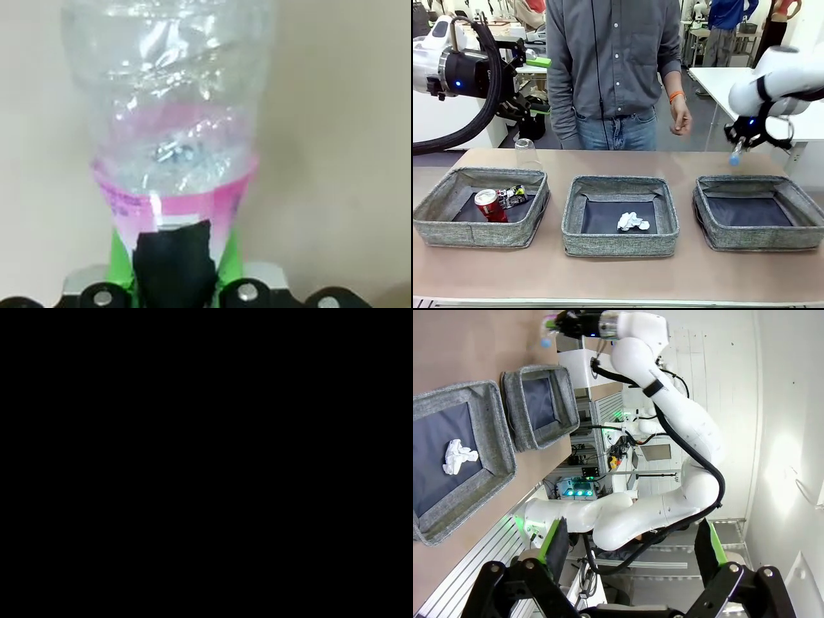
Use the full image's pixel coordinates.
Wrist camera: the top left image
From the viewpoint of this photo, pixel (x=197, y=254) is 11.0 centimeters away.
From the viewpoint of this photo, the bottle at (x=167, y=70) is 9.7 centimeters away.
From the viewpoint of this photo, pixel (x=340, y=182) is 24.0 centimeters away.
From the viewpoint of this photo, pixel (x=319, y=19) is 21.7 centimeters away.
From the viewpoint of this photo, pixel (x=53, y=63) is 22.3 centimeters away.
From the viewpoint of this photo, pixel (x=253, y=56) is 10.3 centimeters away.
